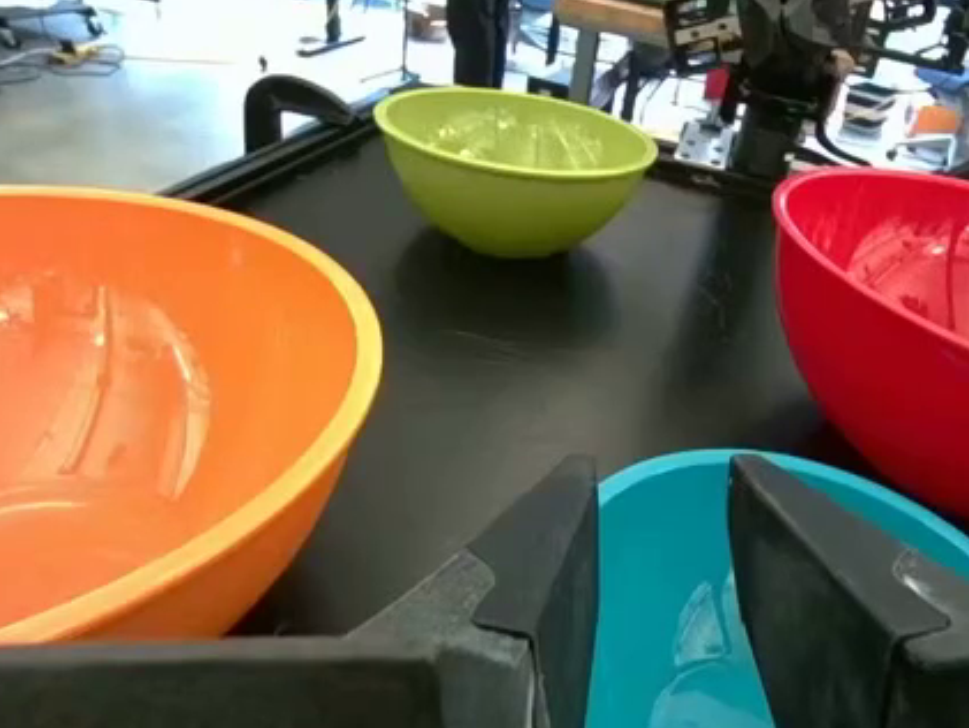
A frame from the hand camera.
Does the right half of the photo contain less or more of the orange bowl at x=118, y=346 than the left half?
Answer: Less.
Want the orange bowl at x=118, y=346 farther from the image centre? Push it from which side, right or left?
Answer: Right.
